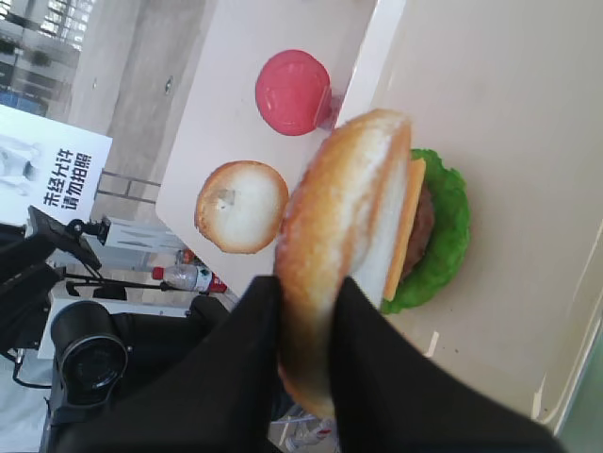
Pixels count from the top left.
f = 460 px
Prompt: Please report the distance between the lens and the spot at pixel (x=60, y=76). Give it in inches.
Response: Around 193.5in

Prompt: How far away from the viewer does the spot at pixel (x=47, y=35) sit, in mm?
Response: Around 4790mm

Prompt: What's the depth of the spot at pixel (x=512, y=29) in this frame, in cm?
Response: Around 32.0cm

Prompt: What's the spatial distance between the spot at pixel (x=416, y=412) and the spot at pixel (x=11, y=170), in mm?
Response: Around 3162mm

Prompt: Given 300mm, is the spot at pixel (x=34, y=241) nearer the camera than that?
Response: Nope

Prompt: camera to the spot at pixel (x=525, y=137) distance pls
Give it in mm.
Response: Around 294mm

